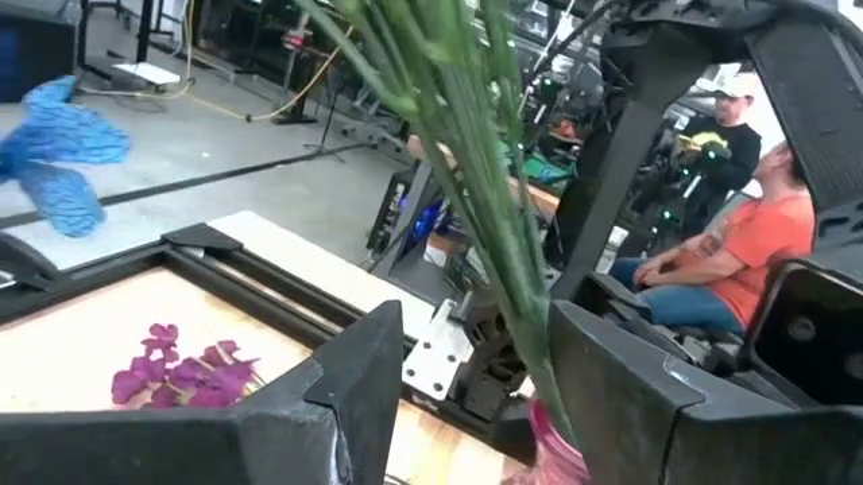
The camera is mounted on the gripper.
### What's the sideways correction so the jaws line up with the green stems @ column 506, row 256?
6mm right, more or less.

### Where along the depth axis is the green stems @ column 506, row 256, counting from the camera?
Around 101mm.

